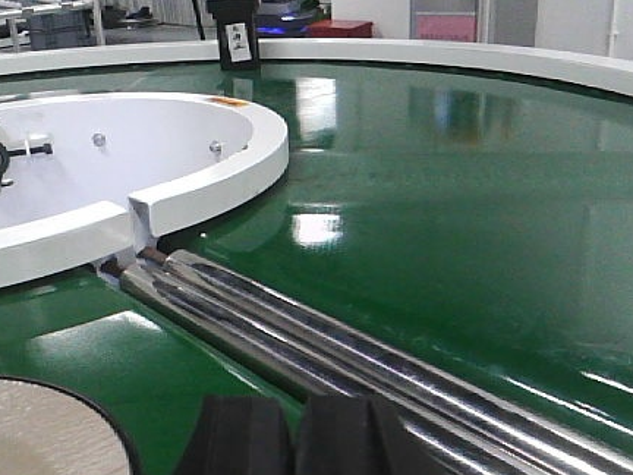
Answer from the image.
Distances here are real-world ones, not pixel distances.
Question: Let me check the distance from pixel (302, 142) to pixel (302, 442).
Answer: 82.8 cm

Question: Let me check the distance from pixel (128, 458) to pixel (257, 126).
Answer: 57.4 cm

Question: Let me check the distance from pixel (550, 151) to pixel (157, 141).
Answer: 53.6 cm

Question: What's the distance from my viewpoint to pixel (302, 442)?
Answer: 10.2 cm

